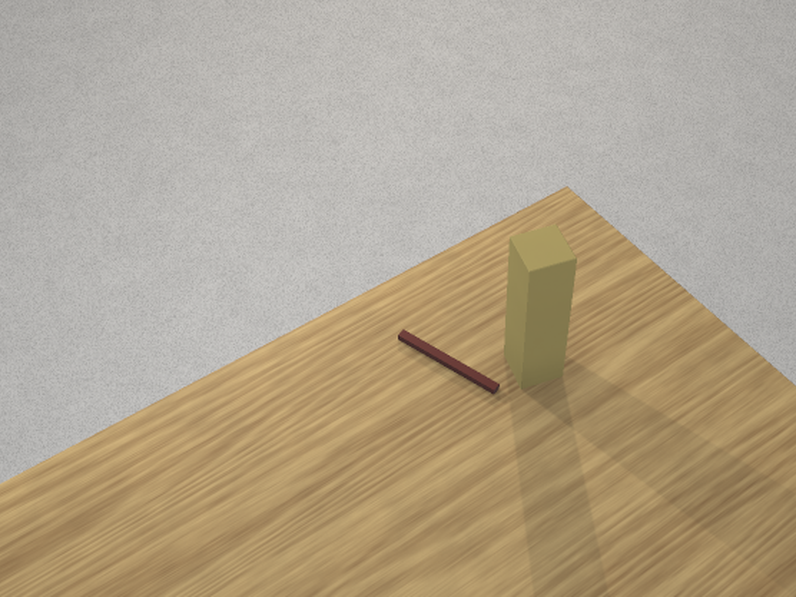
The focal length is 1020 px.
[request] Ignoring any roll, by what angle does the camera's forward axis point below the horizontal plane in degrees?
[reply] 50
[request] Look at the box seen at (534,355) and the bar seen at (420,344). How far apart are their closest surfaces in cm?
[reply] 2.0
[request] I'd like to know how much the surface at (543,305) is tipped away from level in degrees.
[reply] 90
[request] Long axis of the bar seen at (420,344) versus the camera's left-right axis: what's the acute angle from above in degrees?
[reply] 38
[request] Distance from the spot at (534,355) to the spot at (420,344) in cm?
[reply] 13.0
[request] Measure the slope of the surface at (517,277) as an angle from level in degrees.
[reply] 90
